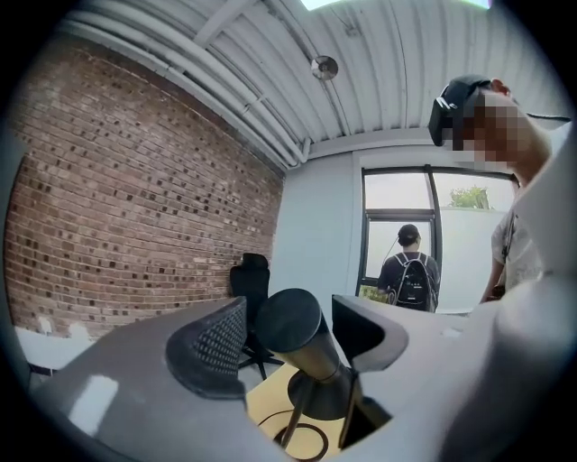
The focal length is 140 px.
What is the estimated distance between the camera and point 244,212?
1500 millimetres

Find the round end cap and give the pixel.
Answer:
(288,320)

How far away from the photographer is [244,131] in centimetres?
135.3

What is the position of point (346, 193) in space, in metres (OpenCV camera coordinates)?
(0.748, -0.465, 1.592)

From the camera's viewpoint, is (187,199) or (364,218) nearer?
(187,199)

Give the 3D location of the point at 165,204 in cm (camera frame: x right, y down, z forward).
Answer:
(-92.9, -20.0, 82.6)

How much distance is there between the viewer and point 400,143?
3.996 feet

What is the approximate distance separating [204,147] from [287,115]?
1102 mm

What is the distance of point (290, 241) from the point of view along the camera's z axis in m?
1.841

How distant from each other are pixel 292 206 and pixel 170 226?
4.937ft

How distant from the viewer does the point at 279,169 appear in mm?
2009

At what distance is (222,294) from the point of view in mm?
1261

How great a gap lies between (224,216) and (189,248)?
0.459 meters

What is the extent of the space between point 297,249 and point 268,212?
64.3 cm

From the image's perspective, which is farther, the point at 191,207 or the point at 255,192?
the point at 255,192

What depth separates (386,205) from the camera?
1544 millimetres

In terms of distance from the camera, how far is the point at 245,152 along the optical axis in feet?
4.773

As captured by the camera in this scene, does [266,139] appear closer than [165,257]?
No
